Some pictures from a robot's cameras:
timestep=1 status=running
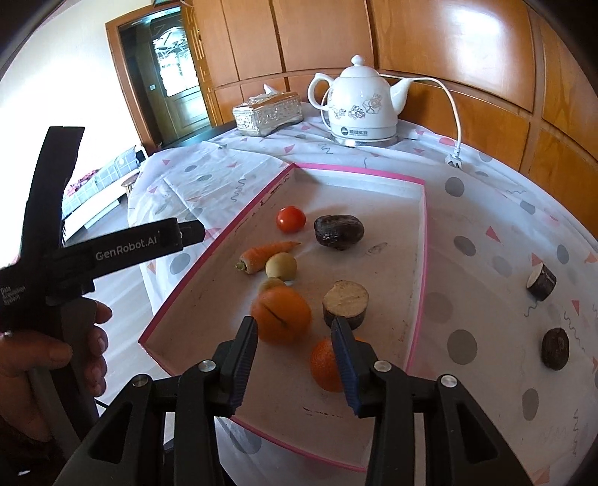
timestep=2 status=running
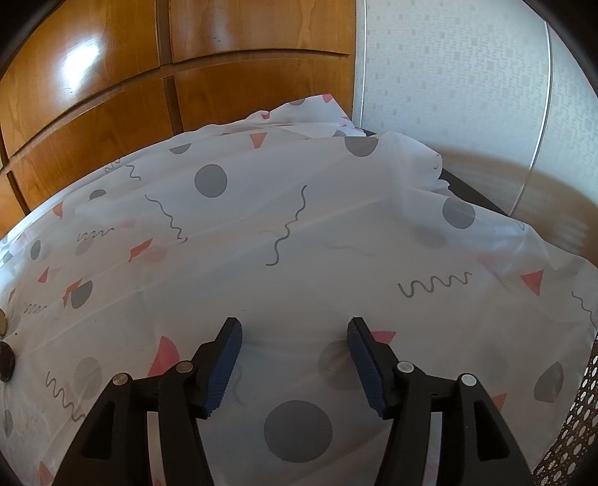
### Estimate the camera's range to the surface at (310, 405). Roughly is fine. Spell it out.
Four inches

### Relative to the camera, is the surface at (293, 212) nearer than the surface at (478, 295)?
No

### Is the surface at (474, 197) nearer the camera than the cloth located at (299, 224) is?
No

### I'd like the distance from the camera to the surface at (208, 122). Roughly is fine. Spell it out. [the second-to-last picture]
One hundred thirty-four inches

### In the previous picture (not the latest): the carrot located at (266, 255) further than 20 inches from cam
No

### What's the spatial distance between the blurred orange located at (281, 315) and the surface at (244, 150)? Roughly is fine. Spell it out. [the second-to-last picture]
Eighteen inches

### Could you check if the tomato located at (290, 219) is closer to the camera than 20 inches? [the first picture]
Yes

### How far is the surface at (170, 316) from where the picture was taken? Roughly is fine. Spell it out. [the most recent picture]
Five inches

